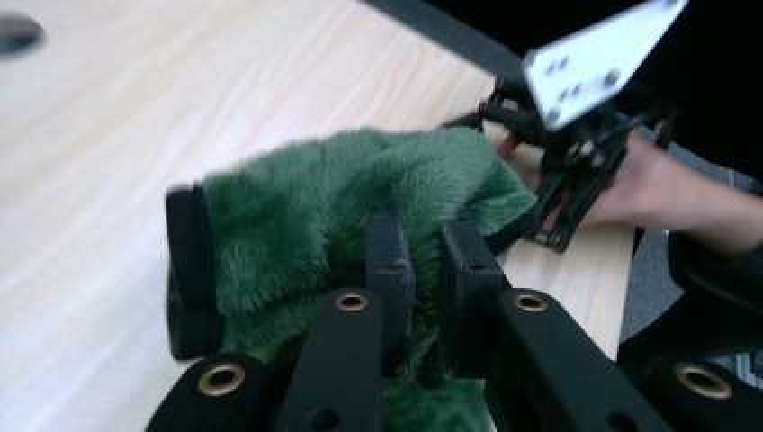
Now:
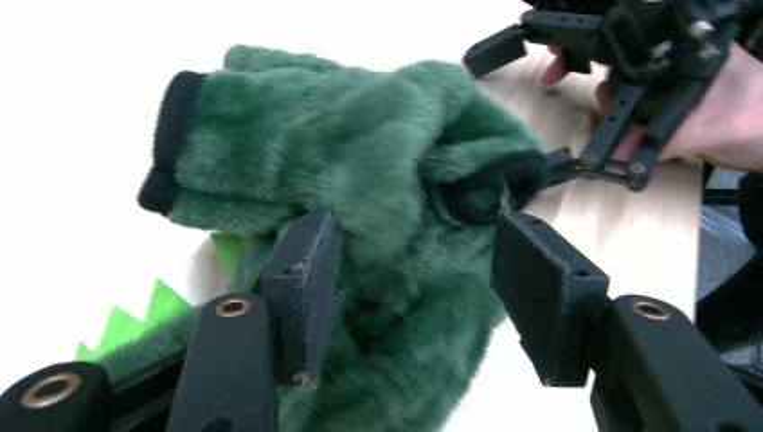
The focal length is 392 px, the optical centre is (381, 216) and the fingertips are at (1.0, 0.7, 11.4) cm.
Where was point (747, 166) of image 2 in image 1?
[666, 227]
